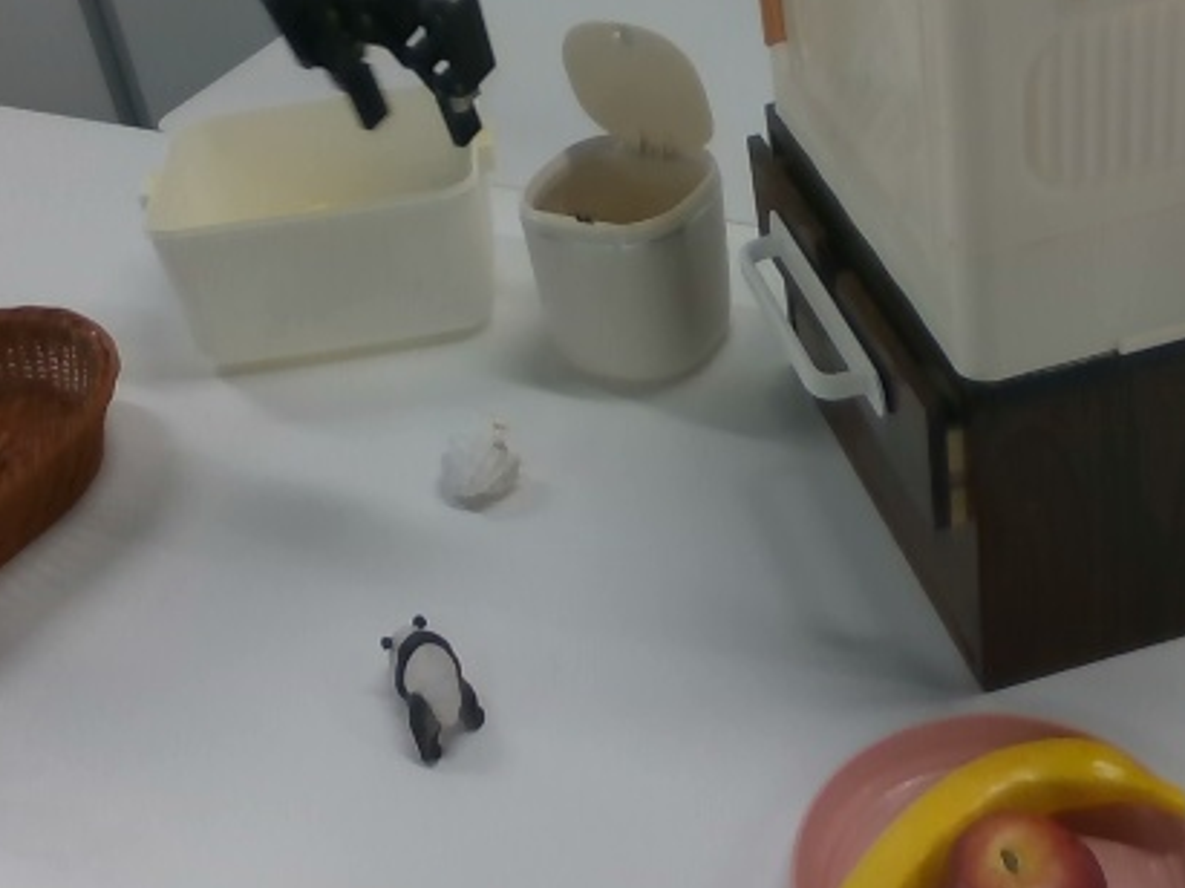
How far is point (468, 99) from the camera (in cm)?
99.8
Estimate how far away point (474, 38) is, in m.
0.956
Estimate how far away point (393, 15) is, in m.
0.955
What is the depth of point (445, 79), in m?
0.977
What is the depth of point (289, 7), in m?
0.997
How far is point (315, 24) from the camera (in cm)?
102.8
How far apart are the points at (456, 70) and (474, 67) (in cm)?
1.4
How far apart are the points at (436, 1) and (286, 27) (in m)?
0.119
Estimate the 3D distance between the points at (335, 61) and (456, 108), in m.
0.079
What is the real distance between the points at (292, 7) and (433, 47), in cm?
9.0
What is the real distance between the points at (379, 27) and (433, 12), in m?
0.039
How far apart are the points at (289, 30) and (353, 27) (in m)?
0.052
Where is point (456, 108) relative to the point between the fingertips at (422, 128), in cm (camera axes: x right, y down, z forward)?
2.6, -0.7, -4.3
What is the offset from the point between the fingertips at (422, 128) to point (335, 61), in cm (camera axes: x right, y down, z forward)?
-4.6, -3.6, -2.6
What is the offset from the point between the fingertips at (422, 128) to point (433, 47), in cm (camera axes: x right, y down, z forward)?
1.5, -3.9, -6.0
